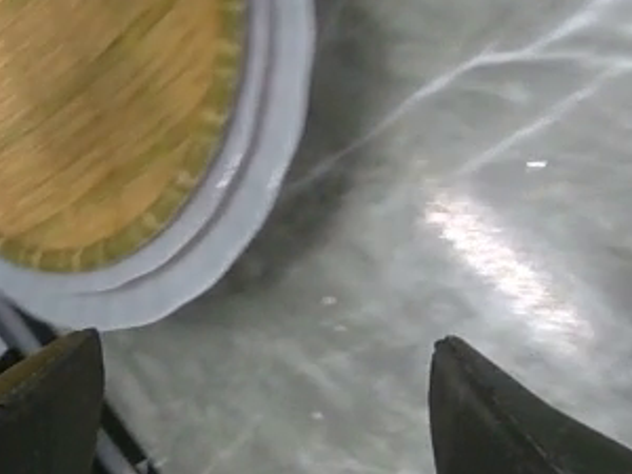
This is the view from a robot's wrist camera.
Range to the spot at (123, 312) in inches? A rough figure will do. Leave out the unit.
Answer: 12
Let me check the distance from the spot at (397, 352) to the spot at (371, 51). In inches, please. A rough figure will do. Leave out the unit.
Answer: 4
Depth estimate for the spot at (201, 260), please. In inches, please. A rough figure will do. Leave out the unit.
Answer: 11
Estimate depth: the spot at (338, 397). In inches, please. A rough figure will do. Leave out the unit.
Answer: 12
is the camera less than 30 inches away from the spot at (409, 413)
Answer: Yes.
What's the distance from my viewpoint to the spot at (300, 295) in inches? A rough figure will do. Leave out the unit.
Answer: 12
